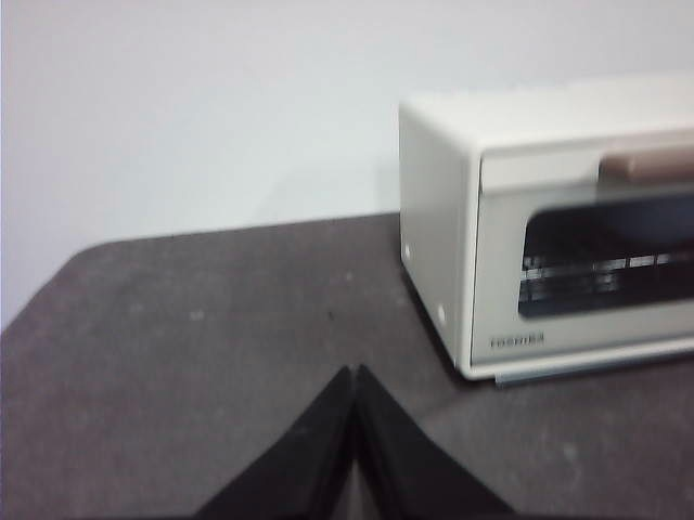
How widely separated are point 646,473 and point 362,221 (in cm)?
51.4

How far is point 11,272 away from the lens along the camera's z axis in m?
0.749

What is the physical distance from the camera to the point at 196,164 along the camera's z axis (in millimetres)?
717

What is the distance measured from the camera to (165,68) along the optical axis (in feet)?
2.157

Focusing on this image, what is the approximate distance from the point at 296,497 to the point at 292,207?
2.334ft

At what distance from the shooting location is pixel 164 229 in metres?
0.754

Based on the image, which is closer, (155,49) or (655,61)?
(155,49)

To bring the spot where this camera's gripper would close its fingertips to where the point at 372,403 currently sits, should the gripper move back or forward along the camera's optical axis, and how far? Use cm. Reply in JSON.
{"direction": "back", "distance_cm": 2.5}

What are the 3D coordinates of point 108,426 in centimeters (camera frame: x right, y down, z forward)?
(-19.7, 13.2, 39.5)

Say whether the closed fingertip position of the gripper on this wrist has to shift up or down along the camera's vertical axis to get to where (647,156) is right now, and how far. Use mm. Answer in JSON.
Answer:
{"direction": "up", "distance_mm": 91}

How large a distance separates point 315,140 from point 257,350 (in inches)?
14.41

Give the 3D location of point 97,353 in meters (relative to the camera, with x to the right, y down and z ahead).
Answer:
(-0.254, 0.092, 0.487)

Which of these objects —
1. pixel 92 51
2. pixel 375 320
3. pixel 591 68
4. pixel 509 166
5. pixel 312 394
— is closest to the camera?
pixel 509 166

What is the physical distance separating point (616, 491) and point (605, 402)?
0.084 m

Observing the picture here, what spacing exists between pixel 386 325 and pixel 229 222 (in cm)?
37.0

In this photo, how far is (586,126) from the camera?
1.036ft

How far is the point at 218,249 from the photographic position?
0.697 metres

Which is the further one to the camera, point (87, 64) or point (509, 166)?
point (87, 64)

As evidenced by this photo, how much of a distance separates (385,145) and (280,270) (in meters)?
0.261

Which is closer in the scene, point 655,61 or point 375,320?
point 375,320

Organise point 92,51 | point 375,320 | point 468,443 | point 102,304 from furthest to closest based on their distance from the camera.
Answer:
point 92,51, point 102,304, point 375,320, point 468,443

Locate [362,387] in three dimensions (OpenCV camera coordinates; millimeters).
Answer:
(2, 28, 107)

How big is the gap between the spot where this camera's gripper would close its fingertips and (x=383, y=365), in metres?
0.325

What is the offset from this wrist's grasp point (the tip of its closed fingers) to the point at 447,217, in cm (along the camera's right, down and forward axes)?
(6.6, -6.1, 23.4)

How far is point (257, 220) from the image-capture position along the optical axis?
0.768 meters

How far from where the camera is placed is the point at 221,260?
26.20 inches

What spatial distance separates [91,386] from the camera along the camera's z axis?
0.441 metres
